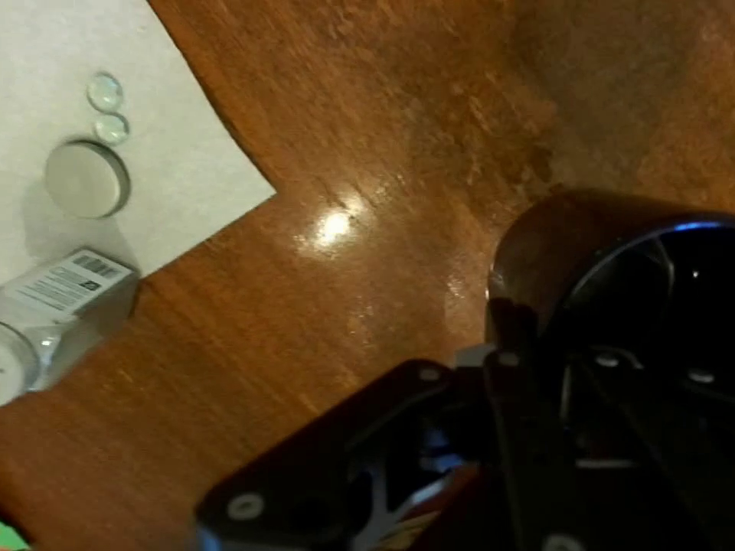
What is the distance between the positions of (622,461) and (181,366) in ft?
1.092

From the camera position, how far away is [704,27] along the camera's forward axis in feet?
0.899

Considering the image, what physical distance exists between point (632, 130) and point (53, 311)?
314mm

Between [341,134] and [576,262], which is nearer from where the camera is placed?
[576,262]

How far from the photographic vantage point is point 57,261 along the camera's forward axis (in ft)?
1.091

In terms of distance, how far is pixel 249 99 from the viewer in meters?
0.317

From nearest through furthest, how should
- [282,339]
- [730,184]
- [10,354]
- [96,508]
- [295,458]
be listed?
[295,458] → [10,354] → [730,184] → [282,339] → [96,508]

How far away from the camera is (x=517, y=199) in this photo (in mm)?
316

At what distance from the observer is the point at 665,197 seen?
30.5 centimetres

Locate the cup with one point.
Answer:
(530, 245)

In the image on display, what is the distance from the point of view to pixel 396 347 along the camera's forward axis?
1.180 feet

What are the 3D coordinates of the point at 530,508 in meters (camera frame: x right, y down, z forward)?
(0.022, 0.031, 0.073)

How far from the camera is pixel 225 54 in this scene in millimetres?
311

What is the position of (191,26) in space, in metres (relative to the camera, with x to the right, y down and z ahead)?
(-0.092, -0.132, 0.307)

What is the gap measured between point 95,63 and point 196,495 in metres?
0.293

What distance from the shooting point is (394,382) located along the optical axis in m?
0.118

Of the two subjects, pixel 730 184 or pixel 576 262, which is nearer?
pixel 576 262

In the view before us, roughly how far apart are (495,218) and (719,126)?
13.0 centimetres
